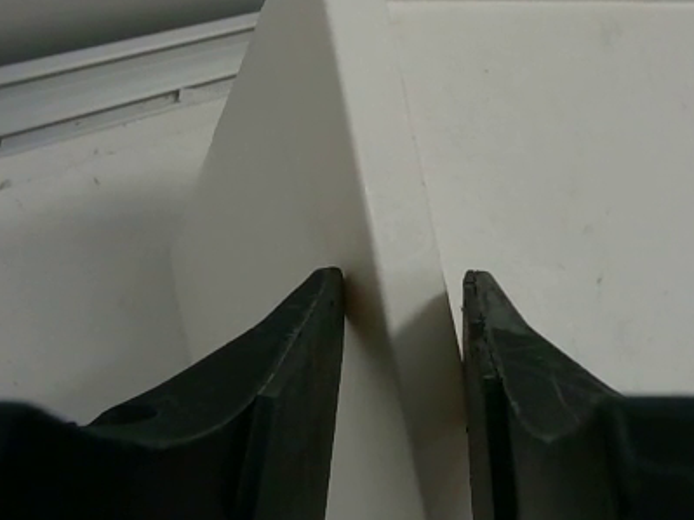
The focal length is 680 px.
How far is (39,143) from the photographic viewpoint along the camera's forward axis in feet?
1.24

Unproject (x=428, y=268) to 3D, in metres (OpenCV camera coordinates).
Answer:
(0.015, 0.002, 0.127)

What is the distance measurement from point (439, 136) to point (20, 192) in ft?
0.88

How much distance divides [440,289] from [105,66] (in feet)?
1.12

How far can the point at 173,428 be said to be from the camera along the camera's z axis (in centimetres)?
7.2

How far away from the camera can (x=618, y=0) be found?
0.21 metres

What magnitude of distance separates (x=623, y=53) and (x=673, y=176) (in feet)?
0.14

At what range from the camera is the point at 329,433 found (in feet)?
0.40

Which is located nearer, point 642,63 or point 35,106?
point 642,63

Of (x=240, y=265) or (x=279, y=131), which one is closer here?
(x=279, y=131)

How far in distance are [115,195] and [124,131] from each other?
0.04 m

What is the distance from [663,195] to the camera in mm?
195

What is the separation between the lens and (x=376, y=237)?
0.407 ft

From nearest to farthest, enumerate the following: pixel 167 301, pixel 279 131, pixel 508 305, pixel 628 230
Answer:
pixel 508 305
pixel 279 131
pixel 628 230
pixel 167 301

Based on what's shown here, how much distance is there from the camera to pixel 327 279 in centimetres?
13.4

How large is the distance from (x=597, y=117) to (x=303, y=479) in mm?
146

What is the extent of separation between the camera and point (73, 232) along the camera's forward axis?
36.7cm

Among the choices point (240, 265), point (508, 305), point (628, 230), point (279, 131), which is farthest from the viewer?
point (240, 265)

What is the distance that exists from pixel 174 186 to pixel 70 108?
73 millimetres

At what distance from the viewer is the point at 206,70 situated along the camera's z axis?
415 mm

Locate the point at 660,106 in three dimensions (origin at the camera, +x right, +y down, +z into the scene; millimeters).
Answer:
(99, -48, 202)

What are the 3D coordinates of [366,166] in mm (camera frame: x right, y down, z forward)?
(4, -18, 127)

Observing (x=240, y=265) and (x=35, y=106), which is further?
(x=35, y=106)
